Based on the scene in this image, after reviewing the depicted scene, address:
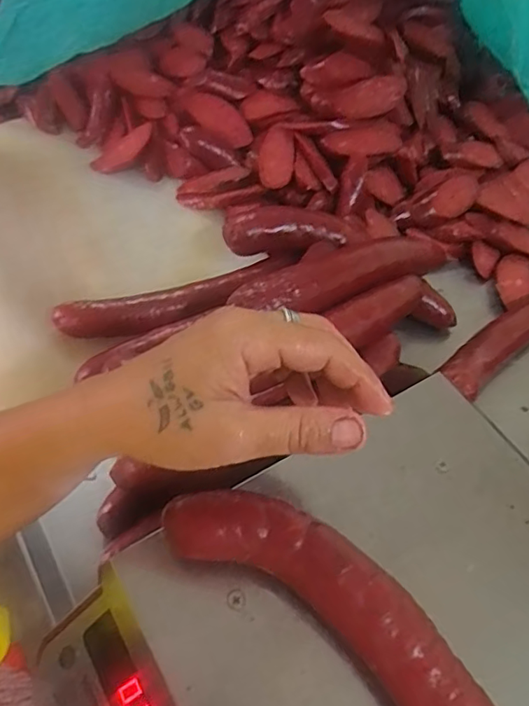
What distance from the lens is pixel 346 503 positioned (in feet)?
1.082

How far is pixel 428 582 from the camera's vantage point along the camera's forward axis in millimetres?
307

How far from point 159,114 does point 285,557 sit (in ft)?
1.802

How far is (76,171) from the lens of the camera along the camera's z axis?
0.644 metres

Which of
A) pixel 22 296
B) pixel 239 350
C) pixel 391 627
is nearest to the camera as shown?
pixel 239 350

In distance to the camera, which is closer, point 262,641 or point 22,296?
point 262,641

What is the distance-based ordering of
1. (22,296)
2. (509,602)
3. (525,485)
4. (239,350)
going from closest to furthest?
(239,350), (509,602), (525,485), (22,296)

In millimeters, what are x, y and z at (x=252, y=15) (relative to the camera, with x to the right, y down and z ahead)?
(-14, -388, 623)

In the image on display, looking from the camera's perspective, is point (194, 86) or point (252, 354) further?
point (194, 86)

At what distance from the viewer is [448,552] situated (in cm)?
31.6

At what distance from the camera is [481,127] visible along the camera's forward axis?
0.709m

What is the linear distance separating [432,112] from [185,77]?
0.305 m

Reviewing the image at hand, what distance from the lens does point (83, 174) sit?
642 millimetres

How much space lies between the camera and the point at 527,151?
0.729m

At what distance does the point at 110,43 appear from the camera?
678 mm

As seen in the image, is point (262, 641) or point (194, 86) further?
point (194, 86)

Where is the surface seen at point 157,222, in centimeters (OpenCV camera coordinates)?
(-11.8, -14.4, 59.6)

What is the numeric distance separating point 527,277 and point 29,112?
635 mm

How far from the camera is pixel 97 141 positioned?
678 millimetres

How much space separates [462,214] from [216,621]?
529 mm

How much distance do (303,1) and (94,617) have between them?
24.52 inches

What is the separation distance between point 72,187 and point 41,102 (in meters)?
0.158

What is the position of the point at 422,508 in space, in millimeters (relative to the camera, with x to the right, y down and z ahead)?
(96, 94, 329)
